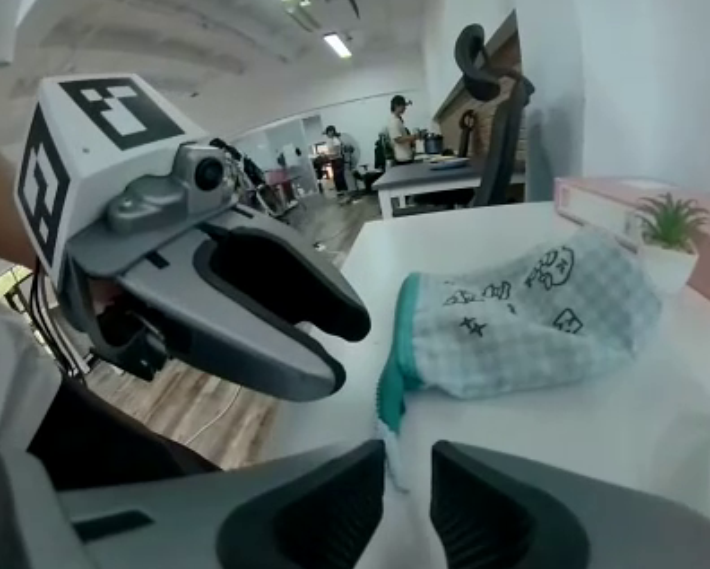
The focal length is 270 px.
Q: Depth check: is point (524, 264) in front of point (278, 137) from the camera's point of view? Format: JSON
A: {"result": true}
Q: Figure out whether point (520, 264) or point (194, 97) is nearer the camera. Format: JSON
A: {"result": "point (520, 264)"}
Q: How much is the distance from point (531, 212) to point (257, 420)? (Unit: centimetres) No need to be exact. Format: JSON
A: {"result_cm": 136}
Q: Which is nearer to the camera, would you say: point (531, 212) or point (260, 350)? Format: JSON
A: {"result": "point (260, 350)"}
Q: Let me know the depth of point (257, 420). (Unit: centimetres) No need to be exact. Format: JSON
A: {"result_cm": 120}
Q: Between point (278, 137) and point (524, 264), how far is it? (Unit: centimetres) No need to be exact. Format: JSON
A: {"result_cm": 485}
